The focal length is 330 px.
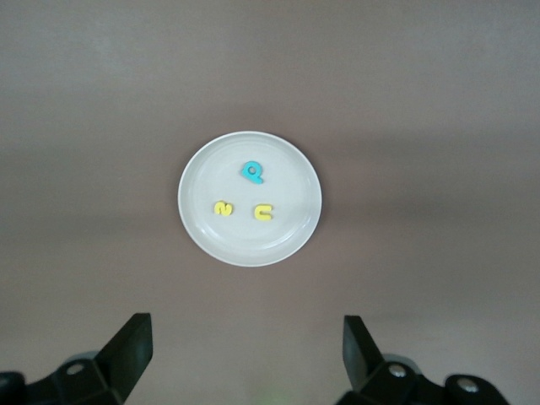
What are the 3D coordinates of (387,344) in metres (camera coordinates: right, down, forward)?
(0.200, 0.244, 0.562)

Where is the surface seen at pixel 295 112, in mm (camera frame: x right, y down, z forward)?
(31, -121, 434)

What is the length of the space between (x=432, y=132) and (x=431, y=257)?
0.194 meters

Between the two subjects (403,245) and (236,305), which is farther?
(236,305)

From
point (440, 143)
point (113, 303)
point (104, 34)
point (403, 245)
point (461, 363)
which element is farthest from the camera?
point (461, 363)

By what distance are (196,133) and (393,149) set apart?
272mm

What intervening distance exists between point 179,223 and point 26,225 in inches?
9.17

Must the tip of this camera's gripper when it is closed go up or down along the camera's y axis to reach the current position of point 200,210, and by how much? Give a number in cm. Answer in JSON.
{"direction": "up", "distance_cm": 5.0}

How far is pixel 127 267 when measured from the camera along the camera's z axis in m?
0.515

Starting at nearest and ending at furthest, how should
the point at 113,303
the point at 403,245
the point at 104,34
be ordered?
1. the point at 104,34
2. the point at 403,245
3. the point at 113,303

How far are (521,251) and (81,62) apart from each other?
0.685m

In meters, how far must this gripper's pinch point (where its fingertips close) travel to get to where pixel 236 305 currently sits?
0.392

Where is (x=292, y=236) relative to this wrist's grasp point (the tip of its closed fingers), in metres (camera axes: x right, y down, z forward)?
(0.040, -0.011, 0.318)

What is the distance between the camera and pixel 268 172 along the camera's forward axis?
1.500ft

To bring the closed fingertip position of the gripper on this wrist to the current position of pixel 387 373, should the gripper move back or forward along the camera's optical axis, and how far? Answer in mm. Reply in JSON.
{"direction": "back", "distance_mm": 61}

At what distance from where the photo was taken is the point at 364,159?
1.494 ft

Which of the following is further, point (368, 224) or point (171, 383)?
point (171, 383)

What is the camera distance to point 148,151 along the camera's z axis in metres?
0.452

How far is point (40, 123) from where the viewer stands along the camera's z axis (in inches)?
17.28

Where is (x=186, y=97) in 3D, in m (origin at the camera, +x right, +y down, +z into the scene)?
(-0.113, -0.140, 0.428)

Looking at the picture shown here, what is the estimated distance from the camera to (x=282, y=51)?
0.409 meters

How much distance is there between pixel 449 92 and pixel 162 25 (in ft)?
1.233

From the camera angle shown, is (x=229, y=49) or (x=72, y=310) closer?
(x=229, y=49)

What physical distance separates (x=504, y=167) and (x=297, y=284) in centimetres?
34.8

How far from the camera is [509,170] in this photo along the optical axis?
0.460 m

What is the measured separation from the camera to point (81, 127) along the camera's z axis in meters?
0.441

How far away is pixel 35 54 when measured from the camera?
0.410m
